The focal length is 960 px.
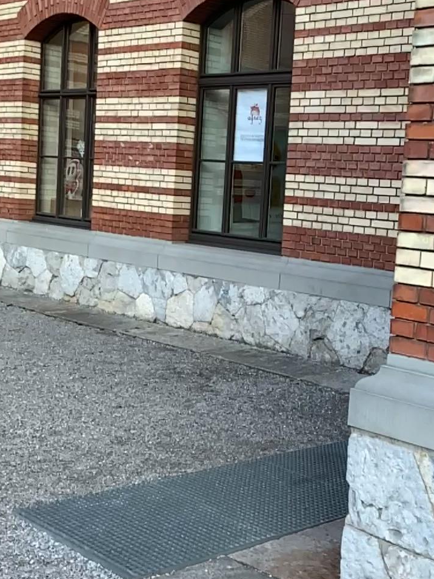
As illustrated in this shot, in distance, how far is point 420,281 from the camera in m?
3.66

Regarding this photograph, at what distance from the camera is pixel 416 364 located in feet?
12.1

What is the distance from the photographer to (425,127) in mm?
3663

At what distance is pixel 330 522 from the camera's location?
15.7ft

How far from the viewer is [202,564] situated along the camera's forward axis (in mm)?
4209

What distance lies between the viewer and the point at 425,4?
3.67 metres

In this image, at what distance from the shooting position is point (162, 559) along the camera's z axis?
14.0ft
